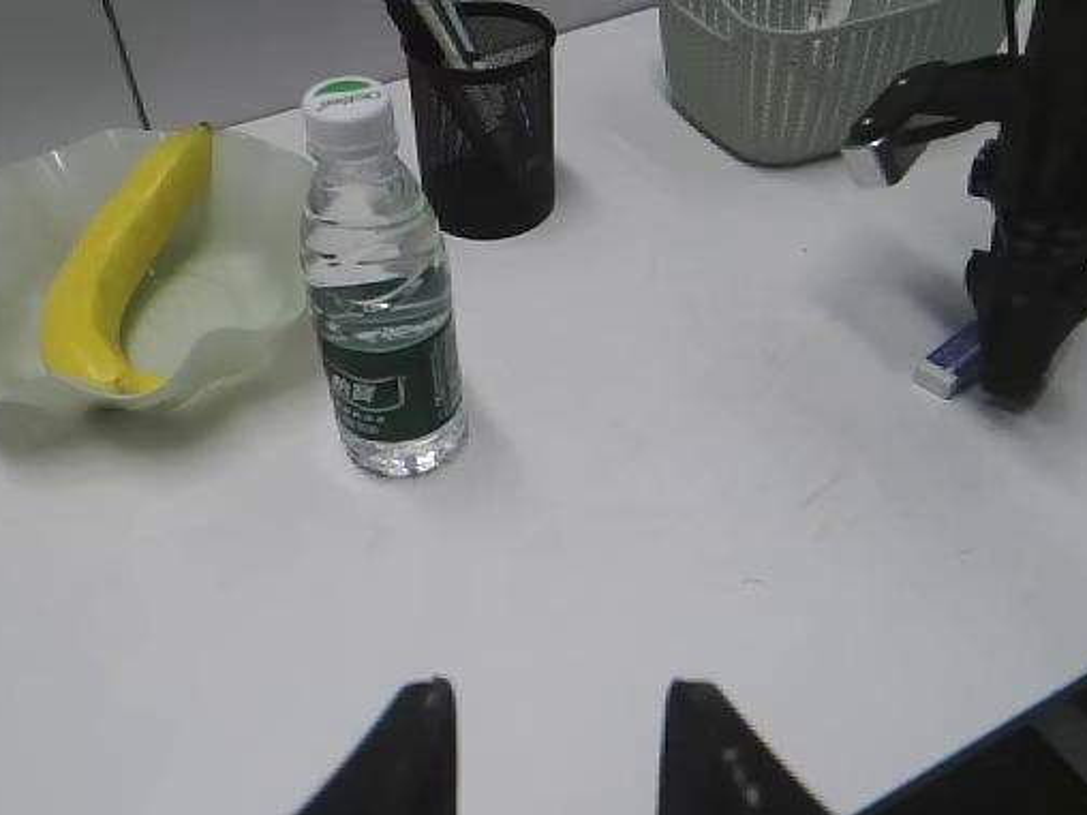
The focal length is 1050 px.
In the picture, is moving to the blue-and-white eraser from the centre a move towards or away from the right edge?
Towards
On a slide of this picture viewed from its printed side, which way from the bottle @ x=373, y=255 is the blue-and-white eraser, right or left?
Right
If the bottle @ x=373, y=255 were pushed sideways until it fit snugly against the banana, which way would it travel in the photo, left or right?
Left
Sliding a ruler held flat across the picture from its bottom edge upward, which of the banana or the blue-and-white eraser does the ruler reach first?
The blue-and-white eraser
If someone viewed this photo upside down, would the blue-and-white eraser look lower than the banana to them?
No
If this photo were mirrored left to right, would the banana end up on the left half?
No
